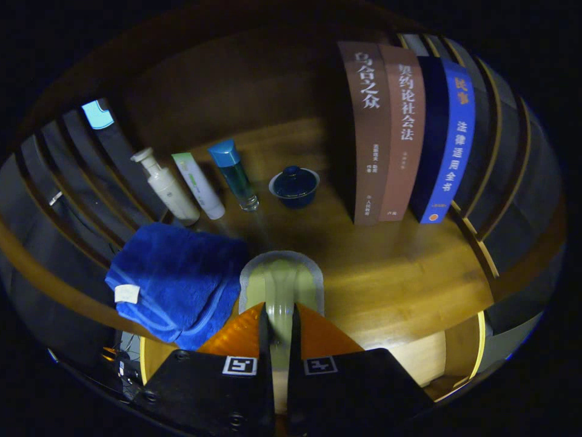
Please give distance of the white pump bottle at x=165, y=185 from the wooden desk at x=405, y=279.
37.3cm
Does the white tube at x=199, y=185 sit beyond the 60cm mark from the camera? Return a boolean.
false
is the blue-capped bottle at x=235, y=176 nearer to camera compared to the wooden desk at x=405, y=279
Return a boolean.
false
Depth reading at pixel x=152, y=146?
30.6cm
How distant is the blue-capped bottle at x=235, y=176 from the folded blue towel at x=174, y=282?
18.6cm
